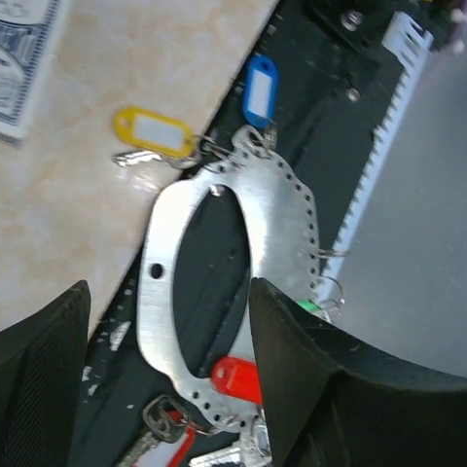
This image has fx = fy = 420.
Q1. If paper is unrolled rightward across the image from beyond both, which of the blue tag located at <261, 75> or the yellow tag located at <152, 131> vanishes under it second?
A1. The blue tag.

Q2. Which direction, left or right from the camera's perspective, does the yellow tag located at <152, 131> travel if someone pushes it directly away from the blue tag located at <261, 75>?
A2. Left.

